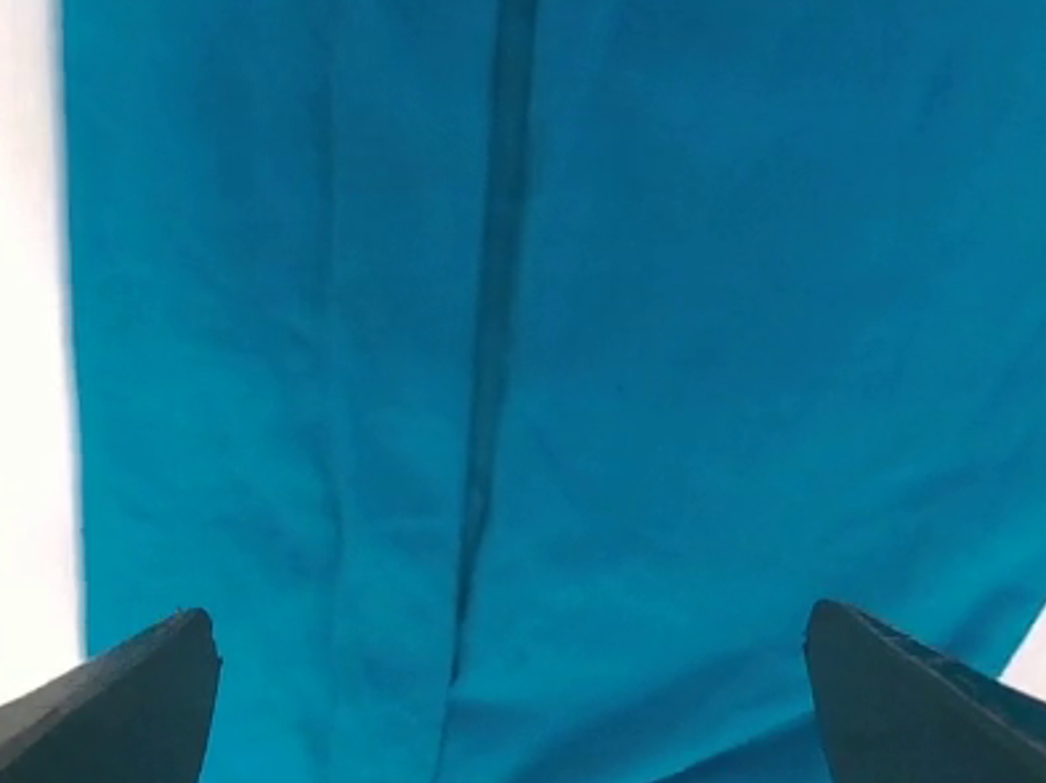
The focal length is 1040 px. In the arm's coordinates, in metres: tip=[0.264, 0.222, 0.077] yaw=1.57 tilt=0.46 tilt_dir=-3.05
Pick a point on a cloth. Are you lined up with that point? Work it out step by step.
Cloth: pixel (678, 391)
Where the gripper would land: (527, 449)
Gap right in the image ≈ 0.030 m
Gap up in the image ≈ 0.012 m
Image right, in the arm's axes = (cos(yaw), sin(yaw)) = (cos(1.57), sin(1.57)) = (0.001, 1.000)
Image up, in the arm's axes = (-sin(yaw), cos(yaw)) = (-1.000, 0.001)
Move = gap right × image right + gap up × image up = 0.030 × (0.001, 1.000) + 0.012 × (-1.000, 0.001) = (-0.012, 0.030) m
Target = tip + move = (0.264, 0.222) + (-0.012, 0.030) = (0.252, 0.252) m
Length of the move = √((-0.012)² + 0.030²) = 0.032 m
Lined up (within 0.02 m)? 0.032 ≥ 0.02, so no
